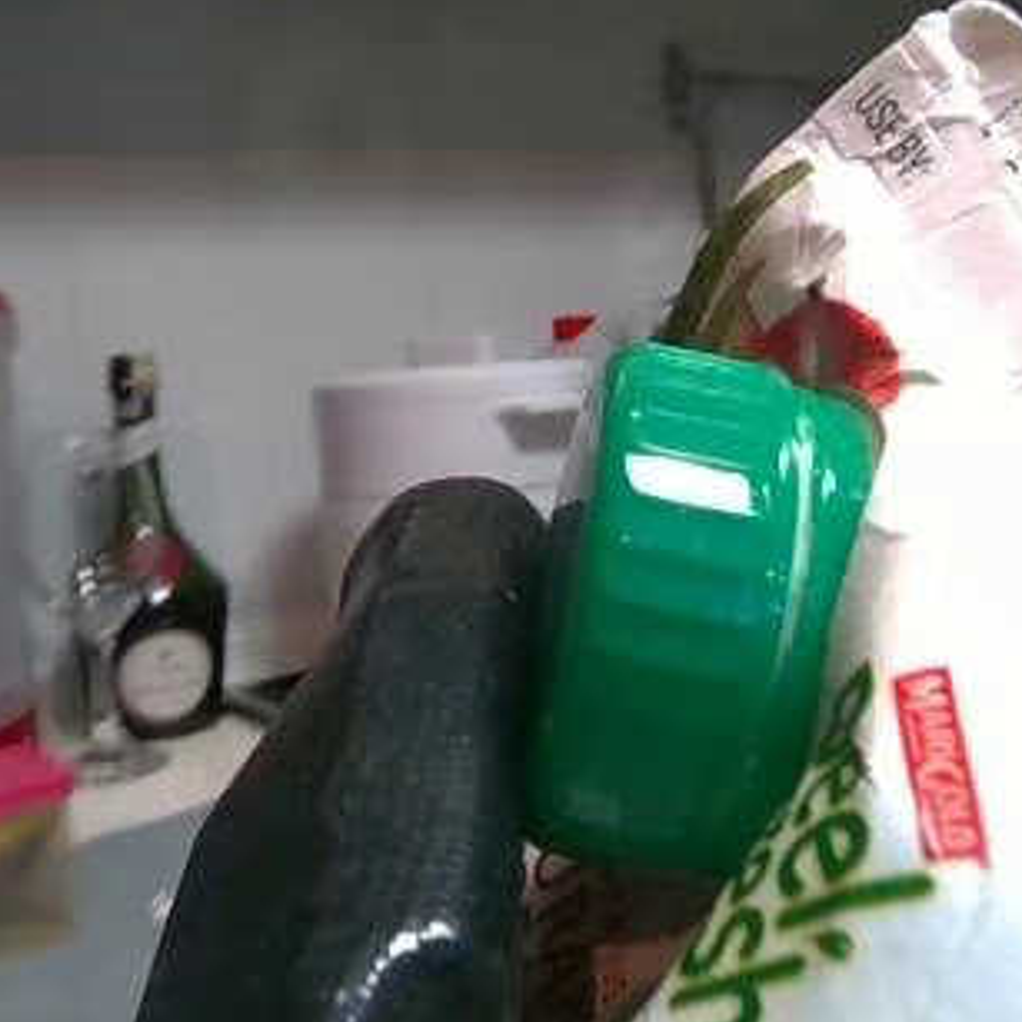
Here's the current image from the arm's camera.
the green cap at pixel column 674, row 610 depth estimate: 6.8 cm
length of the green cap at pixel column 674, row 610: 2.7 cm
the green cap at pixel column 674, row 610 breadth: 1.4 cm
